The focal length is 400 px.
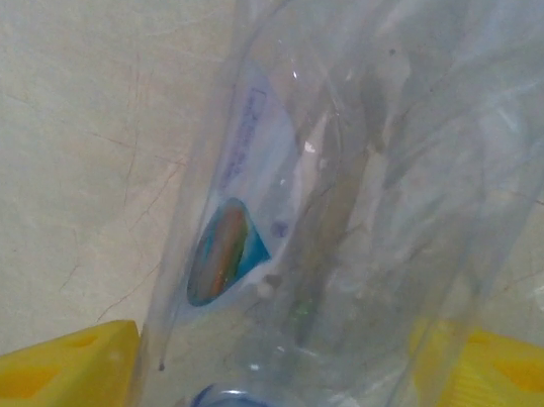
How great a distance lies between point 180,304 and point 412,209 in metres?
0.068

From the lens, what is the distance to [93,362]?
0.071 metres

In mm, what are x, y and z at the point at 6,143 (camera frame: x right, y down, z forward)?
(-83, -19, 122)

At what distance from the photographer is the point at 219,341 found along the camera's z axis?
110 millimetres

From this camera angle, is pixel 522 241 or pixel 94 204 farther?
pixel 94 204

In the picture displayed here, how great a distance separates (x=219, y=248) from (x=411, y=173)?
5.2 centimetres

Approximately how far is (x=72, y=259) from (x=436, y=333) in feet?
0.345

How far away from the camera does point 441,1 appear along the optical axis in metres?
0.088

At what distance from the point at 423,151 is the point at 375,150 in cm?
1.1

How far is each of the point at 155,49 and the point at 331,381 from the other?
0.100 meters

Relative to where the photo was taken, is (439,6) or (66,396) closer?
(66,396)

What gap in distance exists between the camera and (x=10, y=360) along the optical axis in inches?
2.79

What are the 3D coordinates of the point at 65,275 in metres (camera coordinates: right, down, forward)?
(-0.066, 0.023, 0.125)

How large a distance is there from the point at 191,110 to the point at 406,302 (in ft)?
0.245

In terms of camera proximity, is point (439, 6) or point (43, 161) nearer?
point (439, 6)

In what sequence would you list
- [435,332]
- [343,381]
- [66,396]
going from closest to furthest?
[66,396] < [435,332] < [343,381]

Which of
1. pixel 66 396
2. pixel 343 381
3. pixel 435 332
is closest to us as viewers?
pixel 66 396

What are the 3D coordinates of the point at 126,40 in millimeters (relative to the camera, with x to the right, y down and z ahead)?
(-40, -45, 107)

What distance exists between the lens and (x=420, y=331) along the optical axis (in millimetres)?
92

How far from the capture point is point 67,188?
0.393 ft

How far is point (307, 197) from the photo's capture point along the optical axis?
10.0cm

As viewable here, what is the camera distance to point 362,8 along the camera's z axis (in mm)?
92

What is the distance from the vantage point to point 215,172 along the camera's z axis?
0.351 ft
